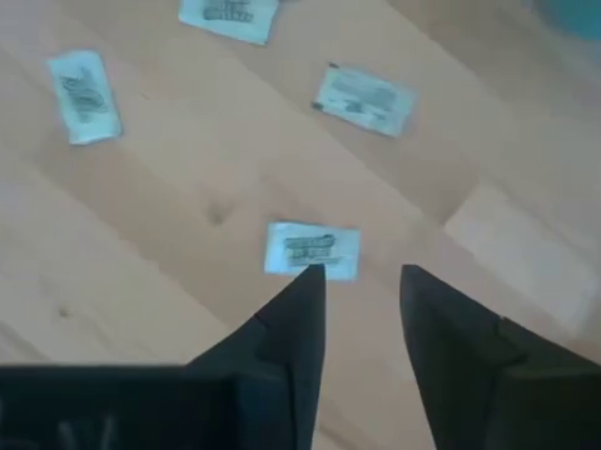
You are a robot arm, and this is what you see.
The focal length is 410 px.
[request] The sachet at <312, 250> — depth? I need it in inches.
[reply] approx. 10.6 inches
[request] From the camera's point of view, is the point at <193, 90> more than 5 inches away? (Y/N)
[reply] Y
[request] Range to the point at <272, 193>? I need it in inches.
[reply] approx. 10.6 inches
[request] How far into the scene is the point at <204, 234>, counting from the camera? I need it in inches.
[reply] approx. 10.6 inches
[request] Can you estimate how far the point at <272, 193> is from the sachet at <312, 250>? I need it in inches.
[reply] approx. 1.8 inches
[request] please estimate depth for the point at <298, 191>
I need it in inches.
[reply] approx. 10.6 inches
